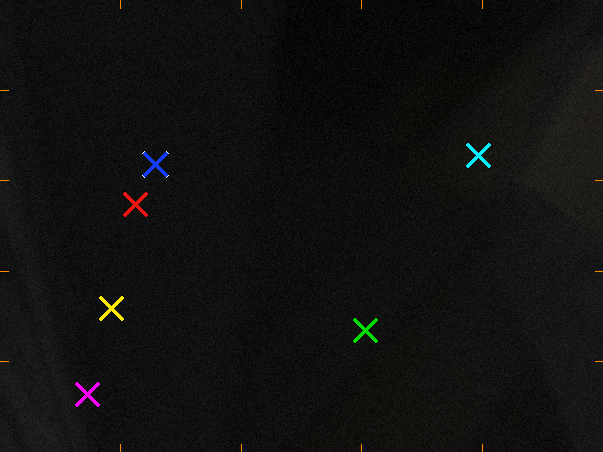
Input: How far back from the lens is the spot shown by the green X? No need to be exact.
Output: about 38 centimetres
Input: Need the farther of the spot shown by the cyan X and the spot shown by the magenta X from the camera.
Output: the spot shown by the cyan X
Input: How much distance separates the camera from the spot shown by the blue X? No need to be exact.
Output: about 13 centimetres
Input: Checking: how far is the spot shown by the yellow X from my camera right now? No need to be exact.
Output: about 15 centimetres
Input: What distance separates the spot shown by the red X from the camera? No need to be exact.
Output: about 13 centimetres
